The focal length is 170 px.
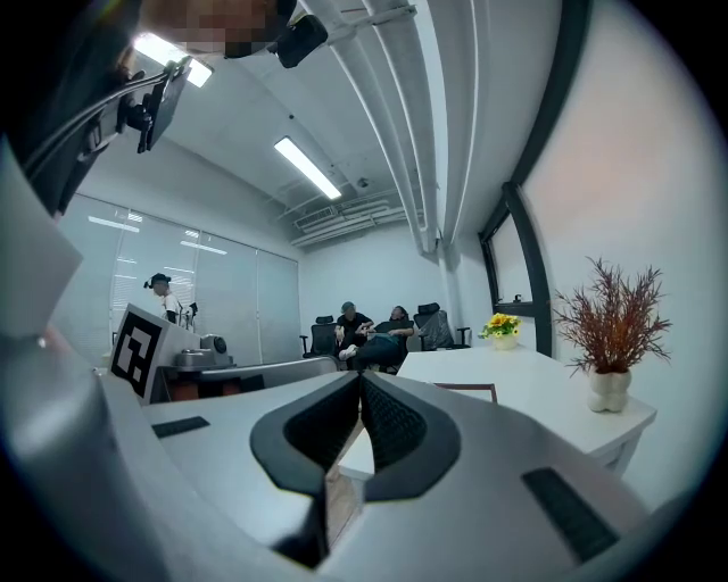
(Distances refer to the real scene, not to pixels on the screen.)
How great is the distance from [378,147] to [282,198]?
216.1 cm

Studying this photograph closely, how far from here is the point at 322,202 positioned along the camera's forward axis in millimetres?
3384

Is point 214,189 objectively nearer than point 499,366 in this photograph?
No

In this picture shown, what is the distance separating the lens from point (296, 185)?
258.4 cm

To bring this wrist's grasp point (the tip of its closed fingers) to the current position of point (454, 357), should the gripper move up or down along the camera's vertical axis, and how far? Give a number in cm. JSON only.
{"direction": "down", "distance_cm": 28.4}

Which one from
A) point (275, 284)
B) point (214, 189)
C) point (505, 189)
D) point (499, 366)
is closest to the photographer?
point (499, 366)

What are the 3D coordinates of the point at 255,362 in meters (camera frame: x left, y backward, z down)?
(1.859, -2.586, 1.271)

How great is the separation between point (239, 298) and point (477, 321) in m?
3.494

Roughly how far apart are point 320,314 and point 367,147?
10.598ft

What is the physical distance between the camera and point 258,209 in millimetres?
3029

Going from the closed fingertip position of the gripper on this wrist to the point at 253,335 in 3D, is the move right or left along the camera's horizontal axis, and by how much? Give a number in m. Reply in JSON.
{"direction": "left", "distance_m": 1.895}

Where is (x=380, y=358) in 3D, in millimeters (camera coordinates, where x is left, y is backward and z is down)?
(-219, -2023, 856)

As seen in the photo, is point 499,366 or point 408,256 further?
point 408,256

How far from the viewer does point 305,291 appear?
3913 mm

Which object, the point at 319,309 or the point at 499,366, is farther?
the point at 319,309

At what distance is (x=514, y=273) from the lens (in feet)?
4.009

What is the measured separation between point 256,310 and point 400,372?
9.788 ft

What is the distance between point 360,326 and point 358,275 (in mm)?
1121

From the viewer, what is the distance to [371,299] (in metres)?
3.363

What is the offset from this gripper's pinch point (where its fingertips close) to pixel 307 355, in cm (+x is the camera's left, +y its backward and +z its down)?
(84.8, -242.1, 98.3)

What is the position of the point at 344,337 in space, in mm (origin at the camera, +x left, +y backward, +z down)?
(299, -2725, 780)

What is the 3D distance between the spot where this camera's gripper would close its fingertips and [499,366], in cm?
71.1

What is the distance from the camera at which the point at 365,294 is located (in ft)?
11.209

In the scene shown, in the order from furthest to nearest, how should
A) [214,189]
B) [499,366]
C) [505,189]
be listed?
1. [214,189]
2. [505,189]
3. [499,366]

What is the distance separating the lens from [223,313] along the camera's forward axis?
2247 mm

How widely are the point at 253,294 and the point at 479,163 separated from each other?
3469mm

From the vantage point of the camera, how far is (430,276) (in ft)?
9.996
